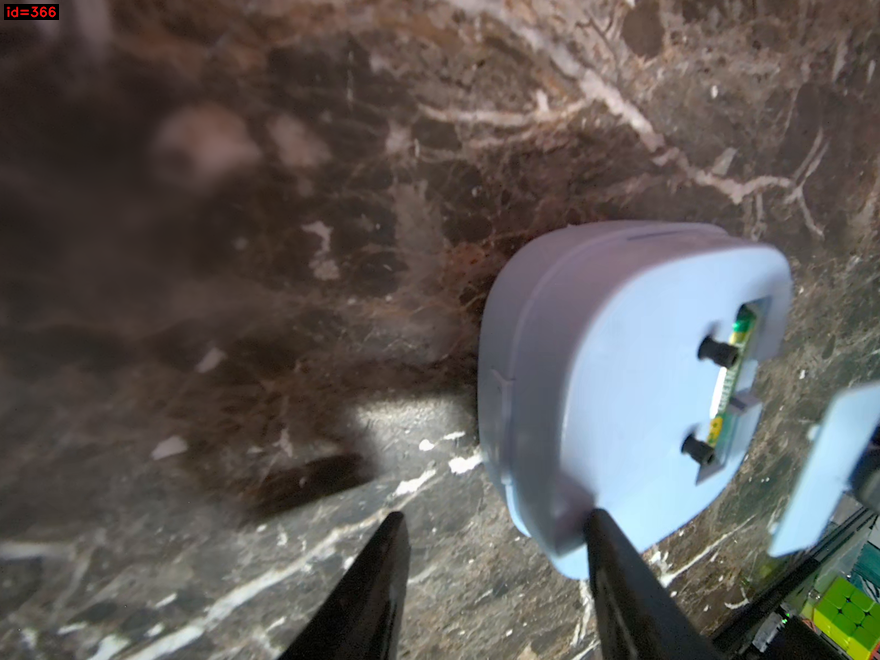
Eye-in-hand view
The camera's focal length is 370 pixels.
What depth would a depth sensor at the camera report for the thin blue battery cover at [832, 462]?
0.095 m

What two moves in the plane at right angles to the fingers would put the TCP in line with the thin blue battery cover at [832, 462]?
right: 0.087 m; up: 0.014 m

